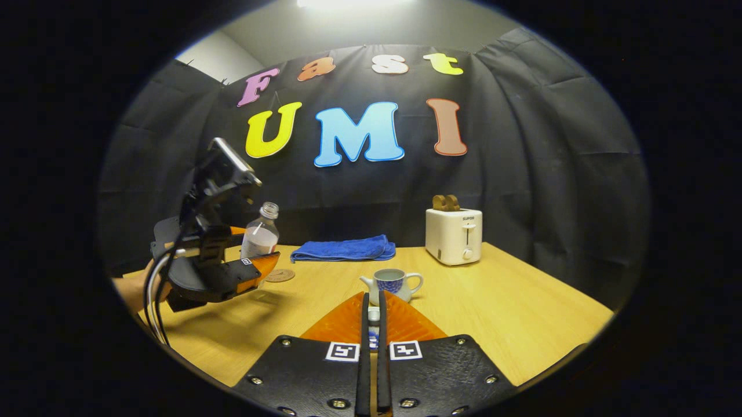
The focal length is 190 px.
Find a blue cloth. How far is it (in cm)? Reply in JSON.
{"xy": [374, 248], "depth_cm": 60.7}
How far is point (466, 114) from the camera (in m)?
0.646
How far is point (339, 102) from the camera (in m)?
0.685
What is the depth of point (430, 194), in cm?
68.4
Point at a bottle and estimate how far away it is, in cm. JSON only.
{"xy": [258, 233], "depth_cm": 25.8}
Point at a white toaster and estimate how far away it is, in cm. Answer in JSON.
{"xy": [452, 226], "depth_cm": 45.5}
